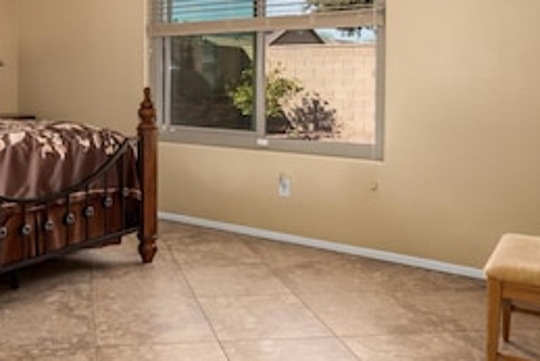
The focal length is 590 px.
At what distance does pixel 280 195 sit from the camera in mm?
4009

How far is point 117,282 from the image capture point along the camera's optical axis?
3.10m

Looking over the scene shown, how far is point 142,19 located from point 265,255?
190 cm

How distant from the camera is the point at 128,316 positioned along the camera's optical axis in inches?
106

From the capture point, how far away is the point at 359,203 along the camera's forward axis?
380cm

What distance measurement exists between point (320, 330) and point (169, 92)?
2265 millimetres

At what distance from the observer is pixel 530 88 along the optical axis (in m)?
3.32

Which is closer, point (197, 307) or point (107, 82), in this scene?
point (197, 307)

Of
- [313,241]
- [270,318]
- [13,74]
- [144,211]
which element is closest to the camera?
[270,318]

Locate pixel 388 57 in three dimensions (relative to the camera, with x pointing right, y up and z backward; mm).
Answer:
(654, 726, -3586)

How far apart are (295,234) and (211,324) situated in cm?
140

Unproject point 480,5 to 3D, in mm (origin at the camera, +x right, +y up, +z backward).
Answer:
(1069, 939, -3326)

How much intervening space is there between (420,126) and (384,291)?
0.93 m

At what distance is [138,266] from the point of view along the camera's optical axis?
3.39m

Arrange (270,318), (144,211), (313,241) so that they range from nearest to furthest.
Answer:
(270,318) < (144,211) < (313,241)

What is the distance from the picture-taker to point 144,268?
3.36 metres

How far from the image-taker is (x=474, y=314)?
309 cm

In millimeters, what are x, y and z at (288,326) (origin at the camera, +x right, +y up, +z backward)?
(46, -607, -2760)

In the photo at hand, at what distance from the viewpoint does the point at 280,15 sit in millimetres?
3845

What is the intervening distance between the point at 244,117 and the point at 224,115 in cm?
17

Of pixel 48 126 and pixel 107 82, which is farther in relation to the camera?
pixel 107 82

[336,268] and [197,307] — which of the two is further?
[336,268]

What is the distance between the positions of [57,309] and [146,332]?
472 millimetres
